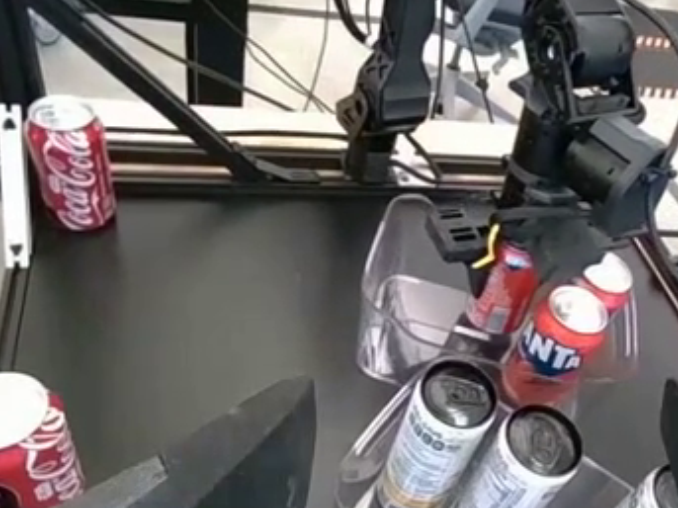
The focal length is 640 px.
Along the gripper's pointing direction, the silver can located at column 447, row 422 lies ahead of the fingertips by 0.27 m.
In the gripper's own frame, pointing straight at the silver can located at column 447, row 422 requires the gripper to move down.
